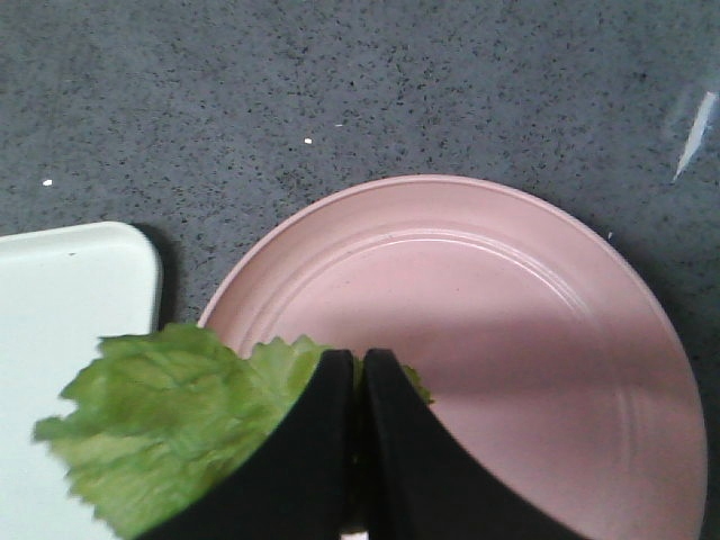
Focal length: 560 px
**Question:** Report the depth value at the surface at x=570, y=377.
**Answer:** 22.6 cm

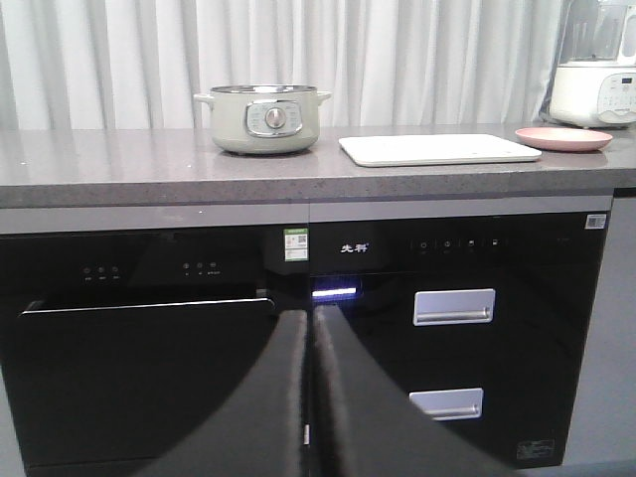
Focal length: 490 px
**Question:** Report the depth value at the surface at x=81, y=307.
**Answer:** 91.0 cm

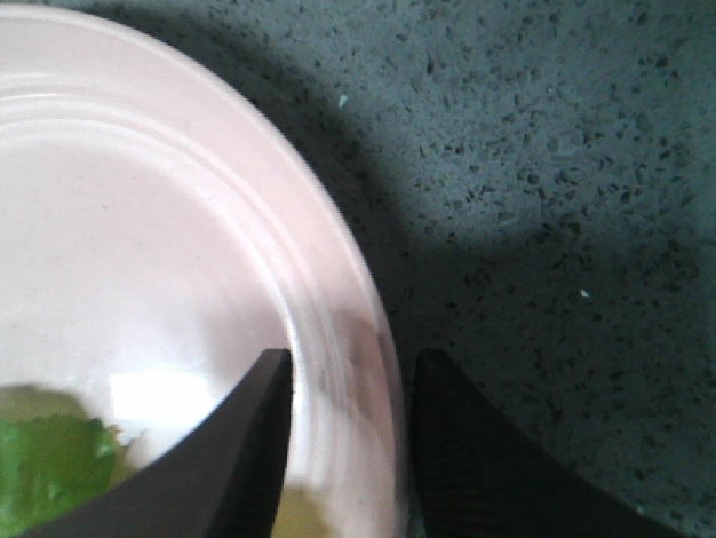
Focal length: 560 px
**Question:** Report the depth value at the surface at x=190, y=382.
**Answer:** 15.3 cm

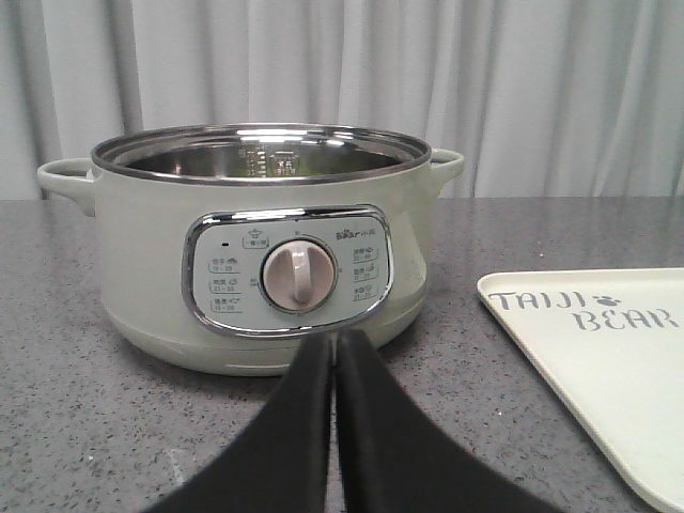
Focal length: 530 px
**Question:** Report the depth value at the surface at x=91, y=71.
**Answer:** 70.4 cm

